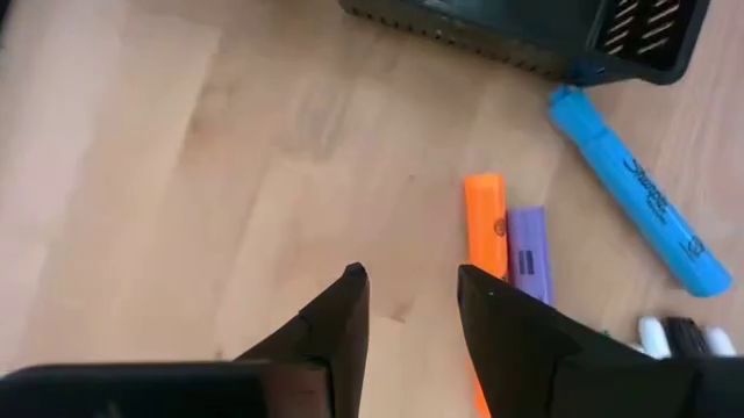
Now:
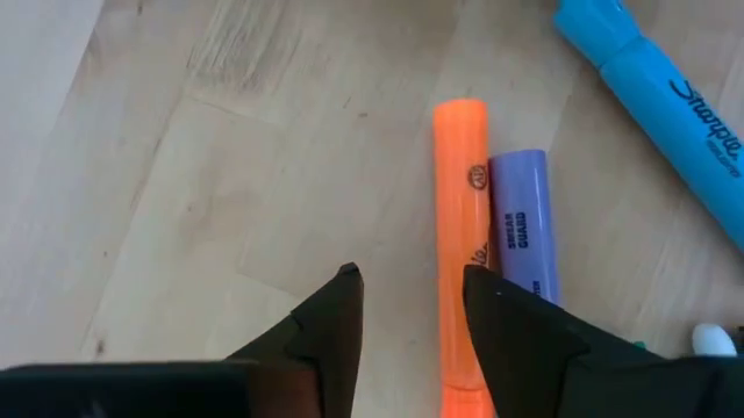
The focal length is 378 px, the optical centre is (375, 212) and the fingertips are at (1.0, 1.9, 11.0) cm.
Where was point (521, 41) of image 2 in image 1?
[523, 121]
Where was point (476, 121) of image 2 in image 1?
[496, 188]
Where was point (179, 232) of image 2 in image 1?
[273, 270]
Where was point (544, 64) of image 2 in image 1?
[540, 140]
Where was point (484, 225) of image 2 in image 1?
[503, 261]
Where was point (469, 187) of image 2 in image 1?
[493, 235]
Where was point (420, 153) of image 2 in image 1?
[455, 208]
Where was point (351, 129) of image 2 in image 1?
[403, 188]
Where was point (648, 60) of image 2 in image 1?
[610, 145]
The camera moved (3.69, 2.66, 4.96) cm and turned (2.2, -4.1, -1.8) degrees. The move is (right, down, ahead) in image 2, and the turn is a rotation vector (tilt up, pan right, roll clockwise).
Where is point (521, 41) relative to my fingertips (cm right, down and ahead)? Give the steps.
Same point in image 1: (523, 121)
Lens distortion: small
With the camera's turn undone = (523, 121) rotated by (-2.2, 4.1, 1.8) degrees = (556, 139)
Disparity in y = 139 - 41 = 98 px
Pixels from centre = 139 - 212 = -73 px
Depth = (focal length * move down - pixels from centre * move ahead) / disparity = (378 * 2.66 - (-73) * 4.96) / 98 = (1005.48 - (-362.08)) / 98 = 1367.56 / 98 = 14.0 cm
Right of the camera = (x - centre x) * depth / focal length = (521 - 375) * 14.0 / 378 = 5.4 cm
Down from the camera = (y - centre y) * depth / focal length = (41 - 212) * 14.0 / 378 = -6.3 cm
Offset = (right, down, depth) - fingertips = (5.4, -6.3, 14.0) - (1.0, 1.9, 11.0) = (4.4, -8.2, 3.0) cm
If I closed now, would that point be between the fingertips? no
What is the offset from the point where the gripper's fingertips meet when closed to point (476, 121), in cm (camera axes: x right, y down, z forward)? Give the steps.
Same point in image 1: (496, 188)
Lens distortion: small
With the camera's turn undone = (496, 188) rotated by (-2.2, 4.1, 1.8) degrees = (527, 206)
Disparity in y = 206 - 121 = 85 px
Pixels from centre = 206 - 212 = -6 px
Depth = (focal length * move down - pixels from centre * move ahead) / disparity = (378 * 2.66 - (-6) * 4.96) / 85 = (1005.48 - (-29.76)) / 85 = 1035.24 / 85 = 12.2 cm
Right of the camera = (x - centre x) * depth / focal length = (476 - 375) * 12.2 / 378 = 3.3 cm
Down from the camera = (y - centre y) * depth / focal length = (121 - 212) * 12.2 / 378 = -2.9 cm
Offset = (right, down, depth) - fingertips = (3.3, -2.9, 12.2) - (1.0, 1.9, 11.0) = (2.3, -4.8, 1.2) cm
If I closed now, would that point be between the fingertips? no
